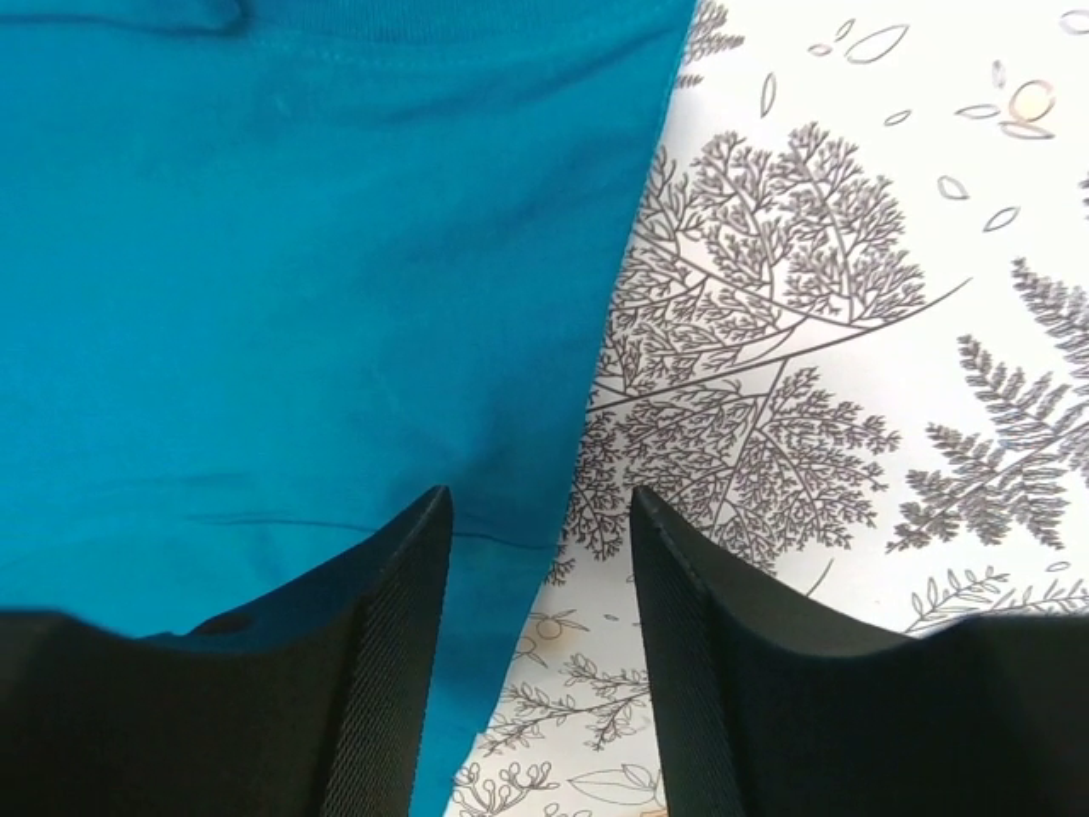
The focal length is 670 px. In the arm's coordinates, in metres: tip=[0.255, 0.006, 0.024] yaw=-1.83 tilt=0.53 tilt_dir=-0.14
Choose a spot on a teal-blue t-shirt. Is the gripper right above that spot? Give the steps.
Teal-blue t-shirt: at (315, 234)
Spot straight below the gripper: (543, 477)
Error right in the picture ≈ -0.049 m
Error up in the picture ≈ 0.057 m
Picture right, in the arm's axes = (cos(yaw), sin(yaw)) = (cos(-1.83), sin(-1.83)) = (-0.256, -0.967)
Picture up, in the arm's axes = (-sin(yaw), cos(yaw)) = (0.967, -0.256)
Move = error right × picture right + error up × picture up = -0.049 × (-0.256, -0.967) + 0.057 × (0.967, -0.256) = (0.068, 0.033) m
Target = tip + move = (0.255, 0.006) + (0.068, 0.033) = (0.323, 0.039) m
Distance to move = √(0.068² + 0.033²) = 0.076 m
Lined up (within 0.02 m)? 0.076 ≥ 0.02, so no
